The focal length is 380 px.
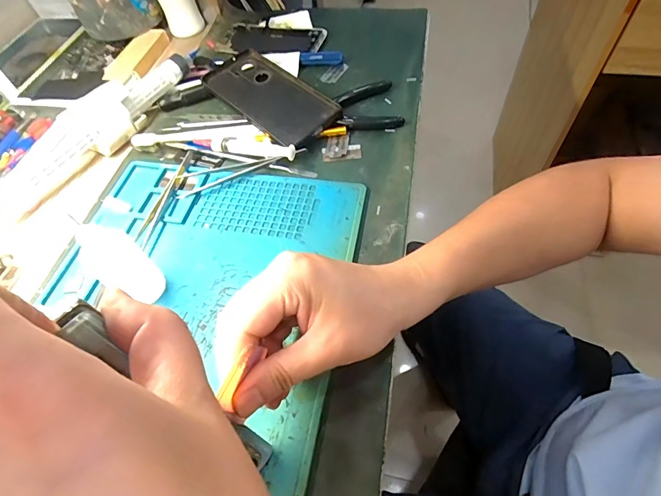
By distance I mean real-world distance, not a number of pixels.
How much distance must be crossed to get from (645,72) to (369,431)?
72.5 cm

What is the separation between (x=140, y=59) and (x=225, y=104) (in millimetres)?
163

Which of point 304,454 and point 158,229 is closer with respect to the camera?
point 304,454

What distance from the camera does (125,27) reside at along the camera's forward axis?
0.518m

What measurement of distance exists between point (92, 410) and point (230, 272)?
9.28 inches

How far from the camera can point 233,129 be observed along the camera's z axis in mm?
404

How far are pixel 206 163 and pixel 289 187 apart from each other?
98mm

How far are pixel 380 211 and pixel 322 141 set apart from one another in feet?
0.364

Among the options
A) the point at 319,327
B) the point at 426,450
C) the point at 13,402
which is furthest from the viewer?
the point at 426,450

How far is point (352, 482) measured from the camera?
8.94 inches

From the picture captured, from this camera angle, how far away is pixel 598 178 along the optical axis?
0.310 metres

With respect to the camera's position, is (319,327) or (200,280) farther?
(200,280)

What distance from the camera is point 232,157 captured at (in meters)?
0.389

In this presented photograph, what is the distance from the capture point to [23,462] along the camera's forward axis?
2.92 inches

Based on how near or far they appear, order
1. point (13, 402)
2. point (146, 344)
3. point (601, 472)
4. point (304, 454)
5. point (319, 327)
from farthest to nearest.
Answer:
point (601, 472)
point (304, 454)
point (319, 327)
point (146, 344)
point (13, 402)

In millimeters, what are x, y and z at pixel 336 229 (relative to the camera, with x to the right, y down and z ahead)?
(5, -16, 331)

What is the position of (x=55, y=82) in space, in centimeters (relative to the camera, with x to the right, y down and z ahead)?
(-34.3, -20.6, 47.5)

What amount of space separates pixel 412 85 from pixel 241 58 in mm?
206

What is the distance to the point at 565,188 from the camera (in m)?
0.305

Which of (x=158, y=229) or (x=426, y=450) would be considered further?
(x=426, y=450)

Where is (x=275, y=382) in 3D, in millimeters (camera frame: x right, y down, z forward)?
(-30, 73, 206)

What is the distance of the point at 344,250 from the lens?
0.317 metres

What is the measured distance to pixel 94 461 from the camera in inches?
3.09
